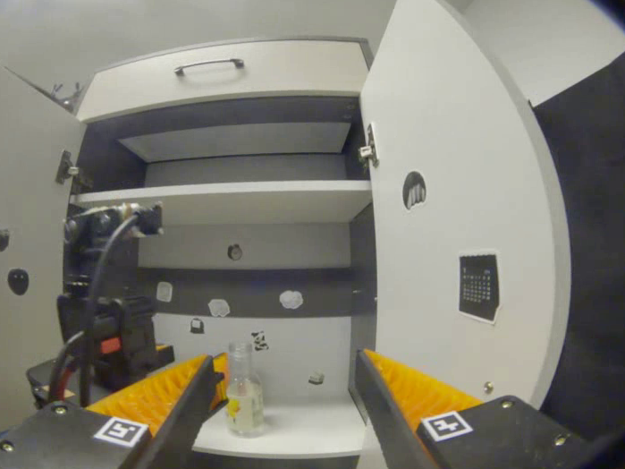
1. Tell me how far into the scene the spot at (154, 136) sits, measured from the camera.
Approx. 46.5 cm
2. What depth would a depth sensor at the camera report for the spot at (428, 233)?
Approx. 21.7 cm
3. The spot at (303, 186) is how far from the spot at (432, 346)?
Approx. 26.5 cm
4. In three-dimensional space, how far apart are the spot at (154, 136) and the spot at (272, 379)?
Approx. 67.5 cm
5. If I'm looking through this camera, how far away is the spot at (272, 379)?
Approx. 61.7 cm
